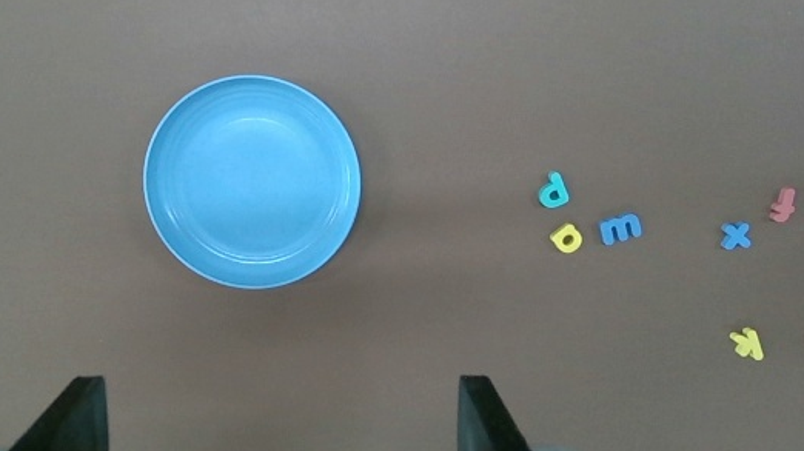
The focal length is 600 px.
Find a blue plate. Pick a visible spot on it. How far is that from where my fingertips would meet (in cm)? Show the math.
Where the fingertips would meet: pixel (284, 389), depth: about 16.4 cm
Blue plate: pixel (254, 182), depth: about 56.1 cm
Forward = object depth - fingertip depth = 56.1 - 16.4 = 39.7 cm
Right of the fingertips: about -5.3 cm
Down from the fingertips: about -4.5 cm
Straight-line distance = sqrt(forward^2 + right^2 + down^2) = sqrt(39.7^2 + (-5.3)^2 + (-4.5)^2) = 40.3 cm
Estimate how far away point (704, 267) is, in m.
0.574
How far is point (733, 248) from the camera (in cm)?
57.0
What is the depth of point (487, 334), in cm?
58.5
